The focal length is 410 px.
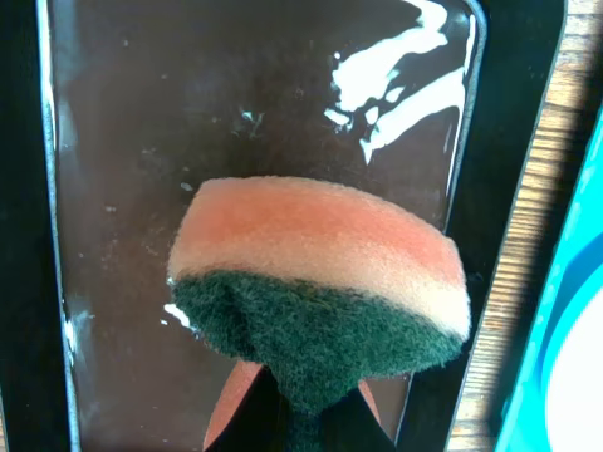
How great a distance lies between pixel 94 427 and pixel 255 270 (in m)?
0.206

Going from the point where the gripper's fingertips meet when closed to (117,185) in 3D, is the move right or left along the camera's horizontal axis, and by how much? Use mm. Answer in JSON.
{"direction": "left", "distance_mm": 79}

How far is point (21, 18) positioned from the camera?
0.488ft

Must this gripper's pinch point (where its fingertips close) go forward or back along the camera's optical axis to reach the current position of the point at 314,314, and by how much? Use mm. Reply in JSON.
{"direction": "back", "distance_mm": 30}

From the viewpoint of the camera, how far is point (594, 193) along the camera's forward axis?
17.8 centimetres

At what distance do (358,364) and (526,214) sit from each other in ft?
0.493

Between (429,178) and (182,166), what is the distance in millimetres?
105

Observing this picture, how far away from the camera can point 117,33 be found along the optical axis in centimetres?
15.7

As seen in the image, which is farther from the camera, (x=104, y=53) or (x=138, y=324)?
(x=138, y=324)

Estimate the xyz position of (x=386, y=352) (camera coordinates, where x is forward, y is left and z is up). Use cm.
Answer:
(7.0, -1.4, -2.2)

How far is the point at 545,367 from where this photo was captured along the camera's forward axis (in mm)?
199

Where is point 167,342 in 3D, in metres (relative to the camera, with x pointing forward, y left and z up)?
(0.199, 0.065, -0.057)

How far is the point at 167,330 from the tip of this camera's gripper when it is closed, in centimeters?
12.2

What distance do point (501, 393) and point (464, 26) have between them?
181mm

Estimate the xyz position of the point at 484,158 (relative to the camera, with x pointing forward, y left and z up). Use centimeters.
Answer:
(15.9, -7.2, 2.6)

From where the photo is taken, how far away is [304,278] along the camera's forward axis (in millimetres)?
65

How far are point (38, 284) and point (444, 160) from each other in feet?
0.599

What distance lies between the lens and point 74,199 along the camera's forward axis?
17.7cm

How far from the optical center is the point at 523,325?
202mm

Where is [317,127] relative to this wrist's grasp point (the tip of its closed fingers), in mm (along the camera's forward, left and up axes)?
(73, -7, 74)

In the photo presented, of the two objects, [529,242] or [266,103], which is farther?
[529,242]

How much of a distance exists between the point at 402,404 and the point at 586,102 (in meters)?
0.165

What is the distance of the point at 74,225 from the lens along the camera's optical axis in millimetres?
181

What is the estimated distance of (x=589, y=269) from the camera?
0.620ft

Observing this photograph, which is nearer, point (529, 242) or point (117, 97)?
point (117, 97)
